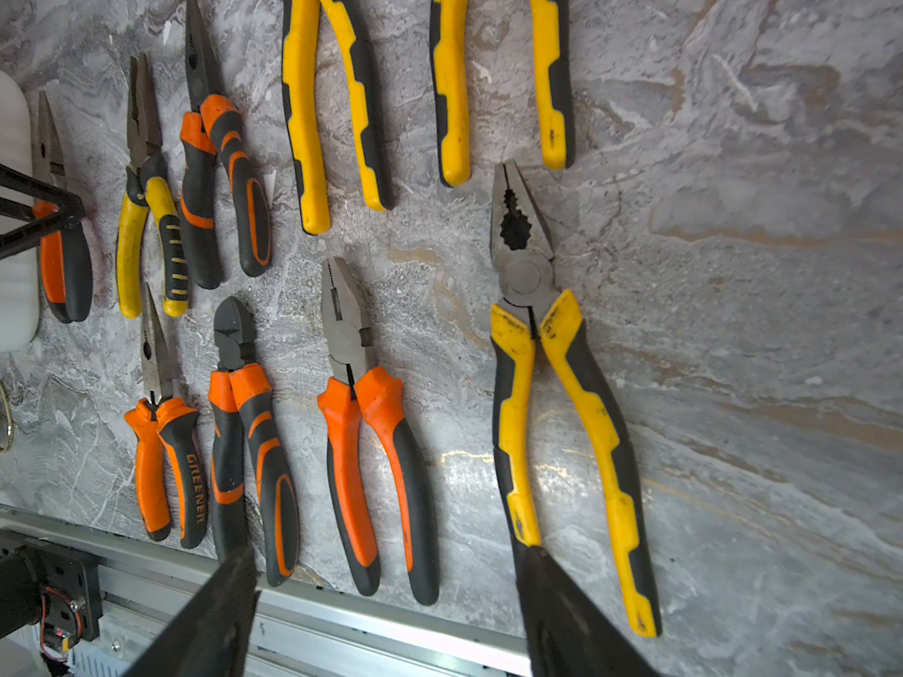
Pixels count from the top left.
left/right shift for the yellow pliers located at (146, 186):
16.3cm left.
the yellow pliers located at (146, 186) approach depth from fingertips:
20.9cm.
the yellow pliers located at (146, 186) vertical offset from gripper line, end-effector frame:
6.1cm up.
